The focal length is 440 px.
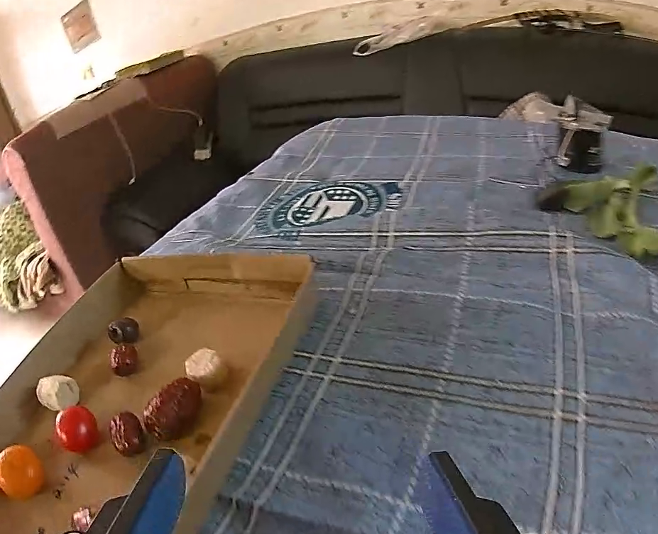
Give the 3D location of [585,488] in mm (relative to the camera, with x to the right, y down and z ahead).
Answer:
(128, 101, 165)

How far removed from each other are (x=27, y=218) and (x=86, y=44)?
114.6 centimetres

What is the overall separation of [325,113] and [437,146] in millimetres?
966

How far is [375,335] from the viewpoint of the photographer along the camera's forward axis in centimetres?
28.6

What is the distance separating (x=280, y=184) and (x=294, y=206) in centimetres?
7.4

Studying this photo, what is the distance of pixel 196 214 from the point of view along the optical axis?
0.507 m

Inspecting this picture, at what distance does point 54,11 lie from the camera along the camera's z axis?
194.9 centimetres

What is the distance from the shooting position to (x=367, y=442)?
216mm

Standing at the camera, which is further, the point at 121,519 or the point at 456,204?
the point at 456,204

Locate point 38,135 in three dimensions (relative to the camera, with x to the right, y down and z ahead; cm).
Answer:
(-94.5, -48.9, 118.2)

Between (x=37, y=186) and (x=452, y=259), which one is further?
(x=37, y=186)

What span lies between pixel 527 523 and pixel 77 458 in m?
0.267

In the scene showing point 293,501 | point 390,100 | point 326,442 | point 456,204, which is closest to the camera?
point 293,501

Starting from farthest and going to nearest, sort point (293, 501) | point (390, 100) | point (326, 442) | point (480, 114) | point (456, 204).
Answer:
point (390, 100) > point (480, 114) > point (456, 204) > point (326, 442) > point (293, 501)

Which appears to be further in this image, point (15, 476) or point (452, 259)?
point (452, 259)

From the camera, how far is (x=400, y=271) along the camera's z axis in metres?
0.338

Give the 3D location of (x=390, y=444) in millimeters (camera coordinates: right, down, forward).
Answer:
(33, 91, 213)

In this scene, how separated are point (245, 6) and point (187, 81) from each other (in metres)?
0.413

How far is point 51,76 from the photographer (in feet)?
7.542

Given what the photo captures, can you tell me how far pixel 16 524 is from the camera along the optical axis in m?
0.187

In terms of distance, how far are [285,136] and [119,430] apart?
1.428 metres

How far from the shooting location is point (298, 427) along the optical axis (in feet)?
0.765

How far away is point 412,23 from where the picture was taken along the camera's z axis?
124.6 centimetres
